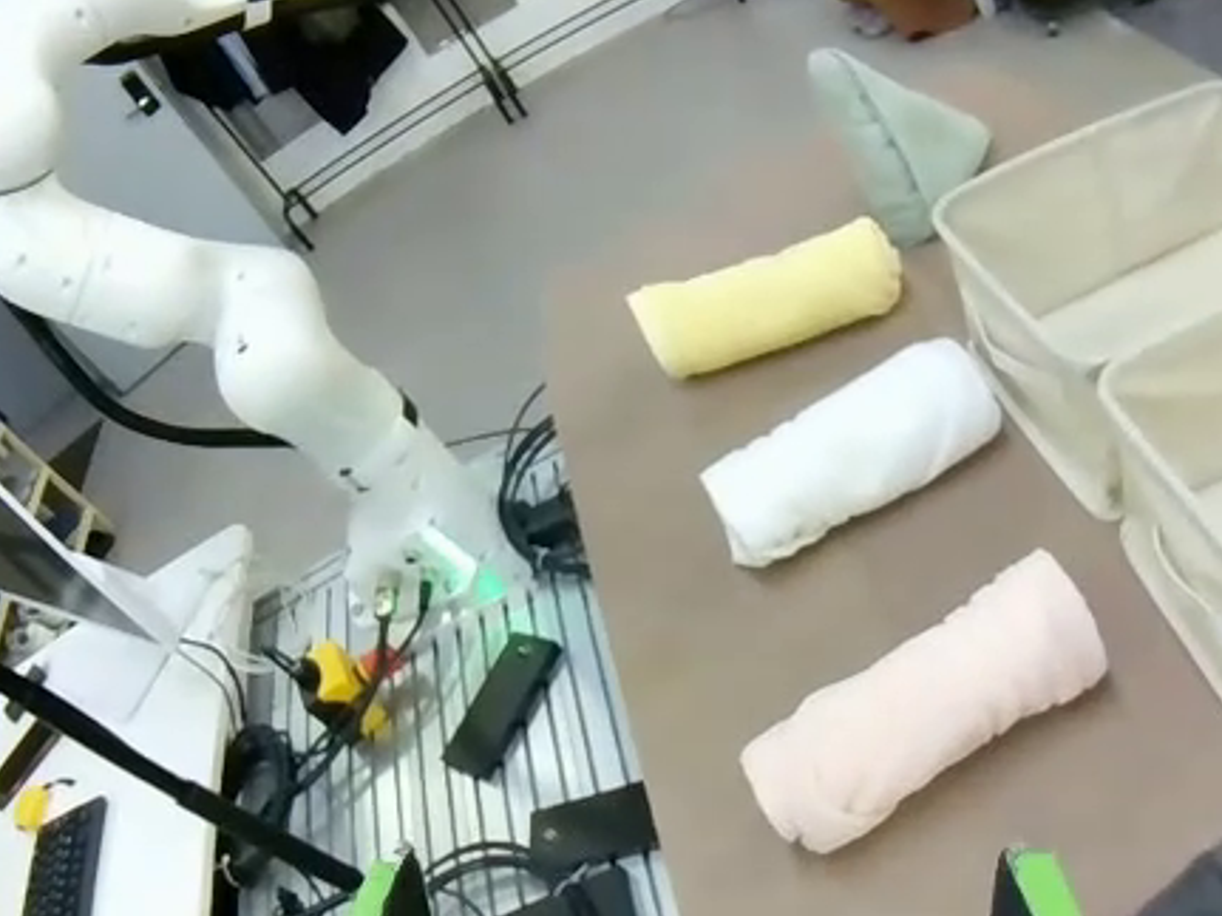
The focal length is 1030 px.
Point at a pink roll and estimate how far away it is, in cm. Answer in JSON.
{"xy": [1019, 648], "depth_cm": 54.0}
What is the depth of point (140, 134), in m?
3.488
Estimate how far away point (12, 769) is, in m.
1.236
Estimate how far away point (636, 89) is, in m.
3.444
